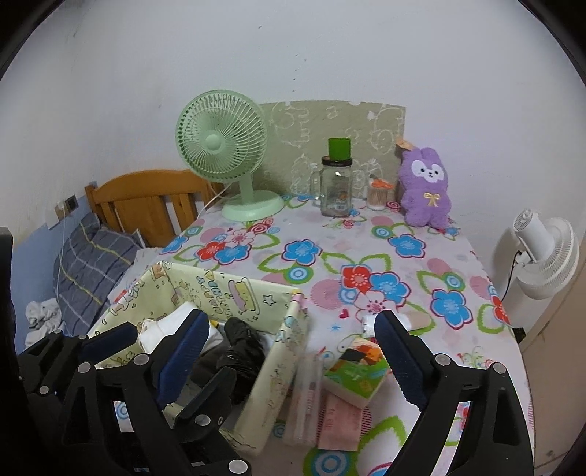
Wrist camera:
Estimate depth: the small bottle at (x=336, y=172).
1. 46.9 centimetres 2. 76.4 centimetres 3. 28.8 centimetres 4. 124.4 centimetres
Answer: 1.
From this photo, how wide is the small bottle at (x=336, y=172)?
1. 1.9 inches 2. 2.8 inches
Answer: 2.
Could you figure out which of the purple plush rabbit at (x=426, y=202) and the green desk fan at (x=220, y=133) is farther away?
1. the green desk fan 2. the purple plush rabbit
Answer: 2.
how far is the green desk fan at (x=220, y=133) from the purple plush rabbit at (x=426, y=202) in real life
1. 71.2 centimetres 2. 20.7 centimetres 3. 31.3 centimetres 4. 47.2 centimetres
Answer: 4.
